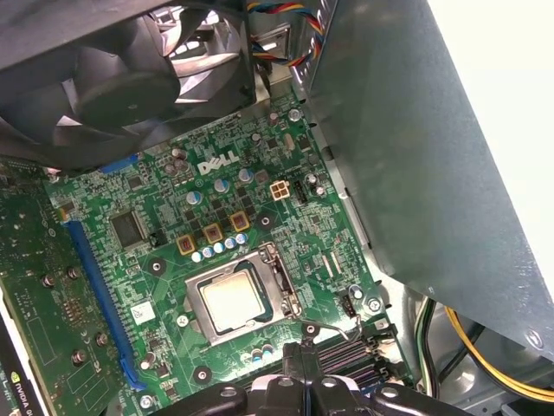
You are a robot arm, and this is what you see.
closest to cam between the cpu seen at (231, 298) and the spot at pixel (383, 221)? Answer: Between the cpu seen at (231, 298) and the spot at pixel (383, 221), the one more in the foreground is the spot at pixel (383, 221).
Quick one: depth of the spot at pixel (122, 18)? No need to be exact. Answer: The spot at pixel (122, 18) lies at roughly 0.08 m from the camera.
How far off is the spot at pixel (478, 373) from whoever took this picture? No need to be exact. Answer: The spot at pixel (478, 373) is at a depth of 0.23 m.
